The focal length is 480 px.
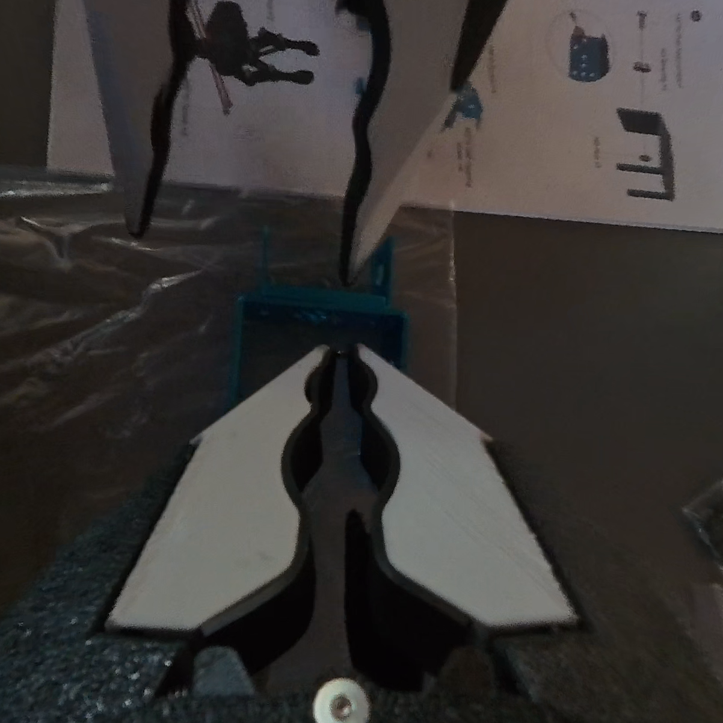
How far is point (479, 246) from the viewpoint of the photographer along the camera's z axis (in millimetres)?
203

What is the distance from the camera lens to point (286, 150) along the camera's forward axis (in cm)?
19.3

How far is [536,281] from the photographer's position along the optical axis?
205 millimetres

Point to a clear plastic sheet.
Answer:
(70, 308)

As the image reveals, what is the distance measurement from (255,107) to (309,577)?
180 millimetres

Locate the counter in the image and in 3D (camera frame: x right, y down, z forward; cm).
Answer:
[583,384], at (9.1, 1.1, 20.2)

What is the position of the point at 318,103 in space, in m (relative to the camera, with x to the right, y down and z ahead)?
(-0.017, -0.099, 0.199)

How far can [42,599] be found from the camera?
6.3 cm

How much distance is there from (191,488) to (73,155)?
15.2cm

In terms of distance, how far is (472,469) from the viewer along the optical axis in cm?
8.8

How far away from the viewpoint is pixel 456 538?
74 millimetres

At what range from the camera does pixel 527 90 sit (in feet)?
0.718

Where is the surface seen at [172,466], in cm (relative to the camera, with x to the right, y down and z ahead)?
(-3.5, 2.0, 8.7)

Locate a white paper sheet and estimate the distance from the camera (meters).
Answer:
(583, 134), 0.221 meters

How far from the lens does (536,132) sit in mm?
217
